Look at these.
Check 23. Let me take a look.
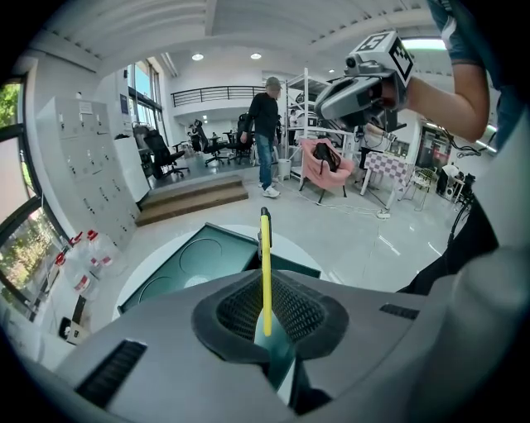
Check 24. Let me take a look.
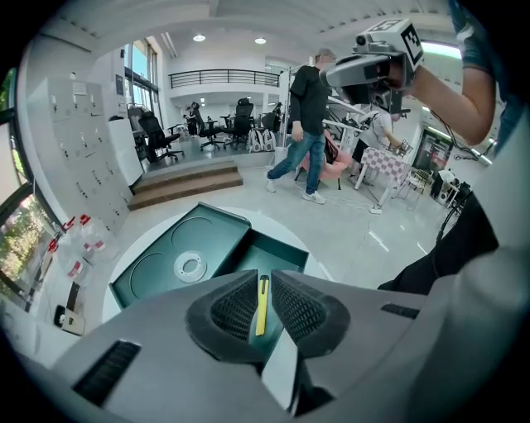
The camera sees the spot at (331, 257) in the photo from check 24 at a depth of 107 cm.
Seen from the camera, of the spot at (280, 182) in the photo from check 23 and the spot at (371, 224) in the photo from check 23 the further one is the spot at (280, 182) in the photo from check 23.
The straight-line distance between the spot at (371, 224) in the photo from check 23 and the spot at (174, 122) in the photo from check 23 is 745 cm.
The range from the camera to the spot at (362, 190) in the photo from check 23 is 205 cm.
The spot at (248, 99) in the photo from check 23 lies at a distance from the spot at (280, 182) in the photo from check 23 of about 502 cm.
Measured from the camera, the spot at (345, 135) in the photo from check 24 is 270 cm away.
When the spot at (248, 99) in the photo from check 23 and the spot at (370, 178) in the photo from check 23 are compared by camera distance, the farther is the spot at (248, 99) in the photo from check 23.
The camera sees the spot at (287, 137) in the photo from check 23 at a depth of 253 cm.
